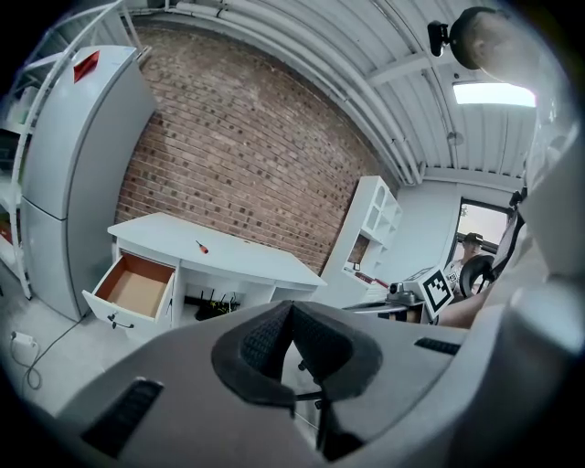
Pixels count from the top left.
From the point at (412, 221), how far is the point at (201, 247) in metres?
about 2.732 m
Find the distance between the point at (412, 221) and the camera. (Unit: metres)
about 1.827 m
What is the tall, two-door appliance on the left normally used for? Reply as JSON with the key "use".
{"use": "keeping food and drinks cold"}
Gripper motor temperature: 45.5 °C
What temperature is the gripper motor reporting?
The gripper motor is reporting 45.5 °C.
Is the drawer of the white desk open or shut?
The drawer is open.
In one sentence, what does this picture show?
A wide-angle view past a gripper's dark fingers shows a room with a brick wall, white furniture and a tall pale refrigerator, with people at the right side.
Depth reading at the point at (201, 247) in metres?
about 0.622 m
